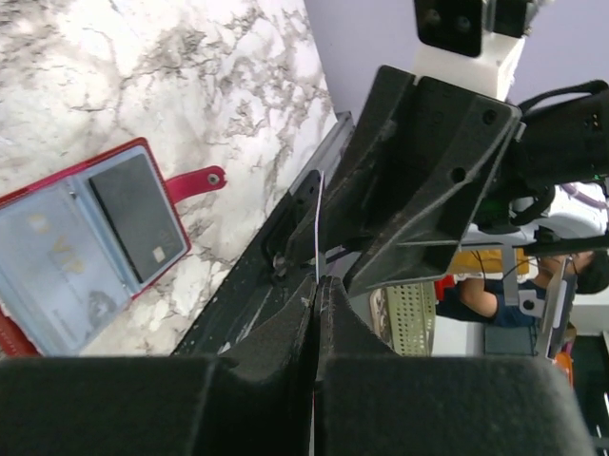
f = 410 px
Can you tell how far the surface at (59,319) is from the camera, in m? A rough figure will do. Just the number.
0.26
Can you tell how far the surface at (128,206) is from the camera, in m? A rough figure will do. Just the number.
0.31
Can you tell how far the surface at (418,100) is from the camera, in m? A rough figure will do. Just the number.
0.23
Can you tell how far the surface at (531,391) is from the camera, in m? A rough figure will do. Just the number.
0.03
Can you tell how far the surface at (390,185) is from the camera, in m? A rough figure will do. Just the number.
0.24
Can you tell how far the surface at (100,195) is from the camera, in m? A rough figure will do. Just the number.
0.29
